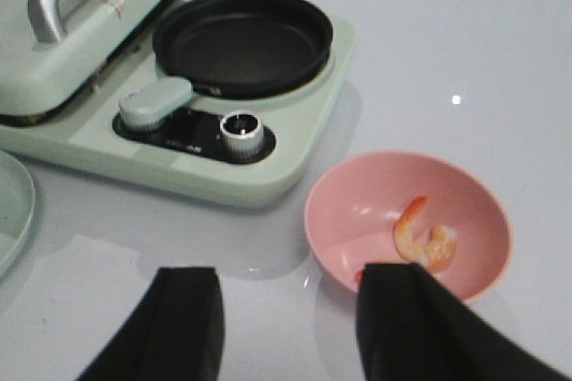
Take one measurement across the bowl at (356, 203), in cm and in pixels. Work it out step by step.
Actual size ≈ 13.3 cm
Edge pixels: (305, 214), (510, 234)
Size in the image = √((510 - 305)² + (234 - 214)²) = 206 px
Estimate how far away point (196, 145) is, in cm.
40.0
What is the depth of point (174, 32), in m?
0.504
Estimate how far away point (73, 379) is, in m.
0.337
